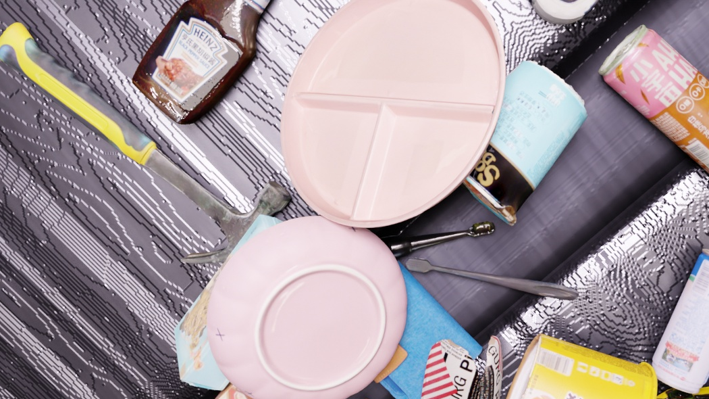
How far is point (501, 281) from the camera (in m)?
0.63
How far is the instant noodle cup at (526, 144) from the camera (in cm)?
56.7
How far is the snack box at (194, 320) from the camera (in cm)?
62.3
